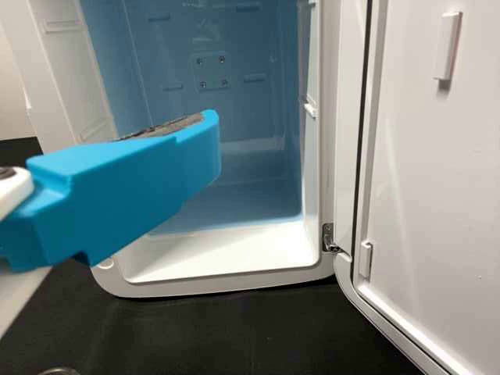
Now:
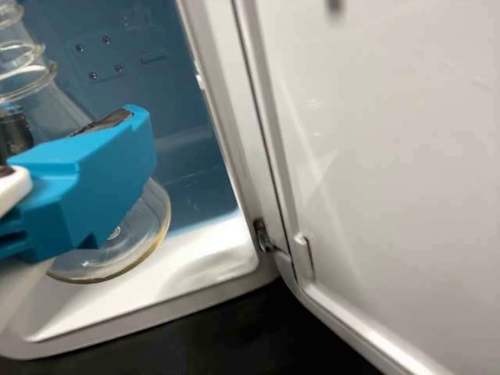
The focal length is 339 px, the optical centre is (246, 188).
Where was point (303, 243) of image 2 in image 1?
[368, 247]
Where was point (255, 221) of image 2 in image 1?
[323, 225]
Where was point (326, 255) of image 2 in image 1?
[386, 260]
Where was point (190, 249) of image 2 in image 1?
[257, 238]
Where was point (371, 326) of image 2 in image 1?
[413, 320]
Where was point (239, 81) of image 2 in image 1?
[349, 117]
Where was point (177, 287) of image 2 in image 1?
[248, 265]
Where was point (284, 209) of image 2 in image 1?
[359, 218]
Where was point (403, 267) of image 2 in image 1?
[454, 273]
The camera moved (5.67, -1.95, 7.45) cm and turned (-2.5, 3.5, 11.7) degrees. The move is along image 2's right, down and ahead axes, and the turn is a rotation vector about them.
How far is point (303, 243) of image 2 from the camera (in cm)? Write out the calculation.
Same point in image 1: (368, 247)
Lens distortion: small
Corrected for the turn = (368, 247) rotated by (2.5, -3.5, -11.7) degrees = (352, 208)
Disparity in x = 352 - 303 = 49 px
Pixels from centre = 352 - 246 = 106 px
Depth = (focal length · move right - pixels from centre · move ahead) / disparity = (339 · 5.67 - 106 · 7.45) / 49 = (1922.13 - 789.7) / 49 = 1132.43 / 49 = 23.1 cm
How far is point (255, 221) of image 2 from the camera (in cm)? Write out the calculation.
Same point in image 1: (323, 225)
Lens distortion: small
Corrected for the turn = (323, 225) rotated by (2.5, -3.5, -11.7) degrees = (306, 196)
Disparity in x = 306 - 255 = 51 px
Pixels from centre = 306 - 246 = 60 px
Depth = (focal length · move right - pixels from centre · move ahead) / disparity = (339 · 5.67 - 60 · 7.45) / 51 = (1922.13 - 447) / 51 = 1475.13 / 51 = 28.9 cm
